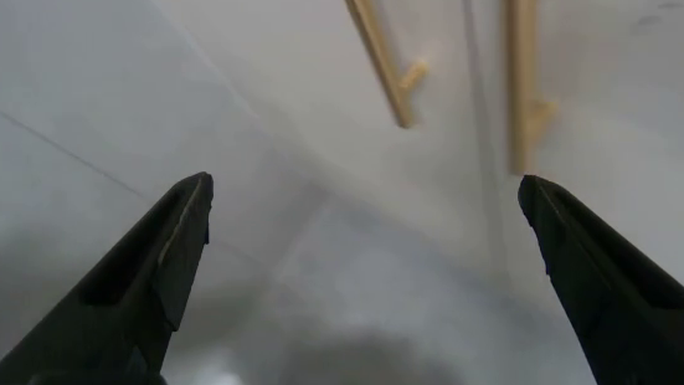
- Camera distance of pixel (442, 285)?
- approximately 78.6 cm
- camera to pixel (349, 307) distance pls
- approximately 83.8 cm
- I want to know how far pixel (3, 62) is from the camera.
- approximately 41.3 cm
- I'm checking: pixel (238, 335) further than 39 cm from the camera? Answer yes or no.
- yes
